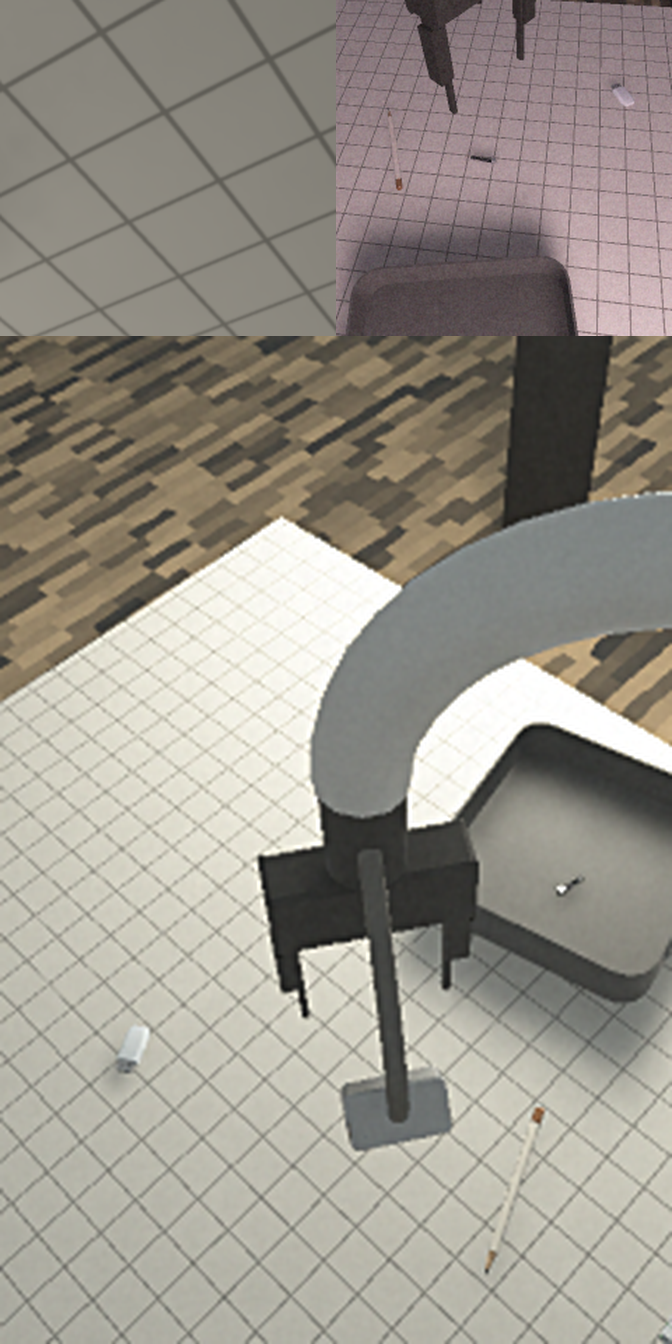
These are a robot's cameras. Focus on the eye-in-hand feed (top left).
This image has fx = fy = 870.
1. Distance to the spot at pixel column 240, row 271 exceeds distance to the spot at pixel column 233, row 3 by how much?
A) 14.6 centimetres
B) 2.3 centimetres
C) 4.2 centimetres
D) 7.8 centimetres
D
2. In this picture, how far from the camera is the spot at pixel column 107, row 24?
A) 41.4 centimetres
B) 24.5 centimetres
B
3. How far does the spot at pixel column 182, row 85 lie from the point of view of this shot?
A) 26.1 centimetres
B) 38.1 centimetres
A
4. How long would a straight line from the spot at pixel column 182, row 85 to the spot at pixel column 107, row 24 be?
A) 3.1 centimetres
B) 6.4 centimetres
A
